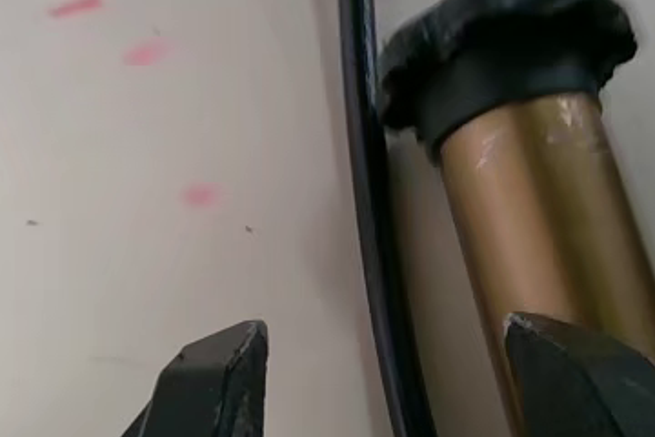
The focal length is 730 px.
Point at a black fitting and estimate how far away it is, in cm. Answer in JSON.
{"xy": [515, 40], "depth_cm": 12.7}
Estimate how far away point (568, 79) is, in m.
0.126
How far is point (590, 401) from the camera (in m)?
0.074
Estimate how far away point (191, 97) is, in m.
0.153
